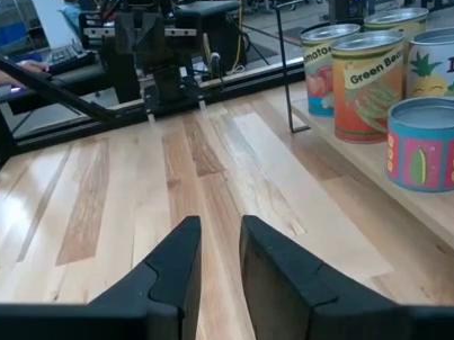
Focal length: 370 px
1. What planar move lines the claw up with the small can at (368, 51), no forward motion? (in mm) Reply in plain English.
Roughly 157 millimetres to the right and 41 millimetres up.
2. From the wrist camera, does the silver-topped can at (315, 38) show up left or right of the gripper? Reply in plain English.
My answer: right.
3. need to line the fingers up with the blue-topped can at (438, 162), which way, left or right? Reply in plain English.
The blue-topped can at (438, 162)? right.
4. How much reach is still needed along the approach axis to get level with the silver-topped can at (315, 38)? (in mm) Reply in plain English.
358 millimetres in the pointing direction.
